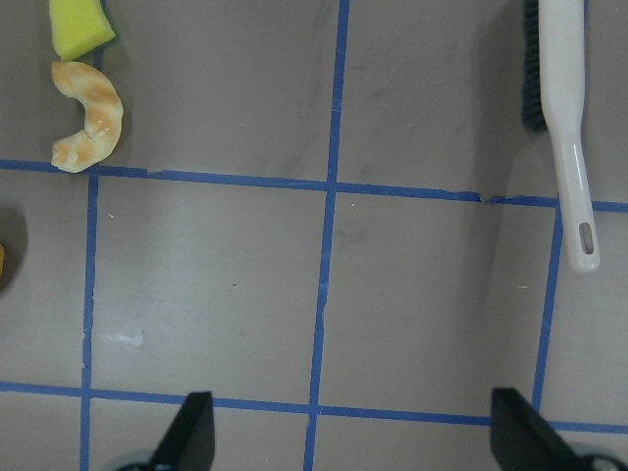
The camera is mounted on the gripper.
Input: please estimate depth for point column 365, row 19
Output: 0.449 metres.
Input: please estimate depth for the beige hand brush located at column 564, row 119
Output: 0.401 metres.
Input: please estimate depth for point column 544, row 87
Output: 0.405 metres.
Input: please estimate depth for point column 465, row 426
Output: 0.489 metres.
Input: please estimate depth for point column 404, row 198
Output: 0.466 metres.
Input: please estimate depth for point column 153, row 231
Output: 0.470 metres.
